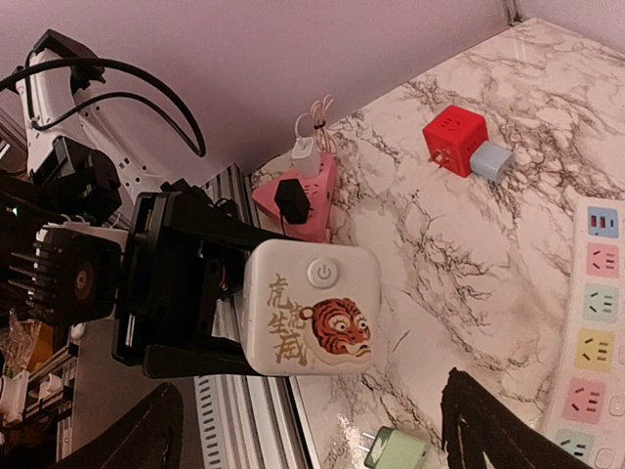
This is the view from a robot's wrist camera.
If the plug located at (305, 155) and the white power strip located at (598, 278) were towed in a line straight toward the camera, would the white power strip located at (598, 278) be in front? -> Yes.
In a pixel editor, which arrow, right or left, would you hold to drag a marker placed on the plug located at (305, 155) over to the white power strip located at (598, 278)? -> Right.
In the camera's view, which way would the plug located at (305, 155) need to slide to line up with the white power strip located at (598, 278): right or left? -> Right.
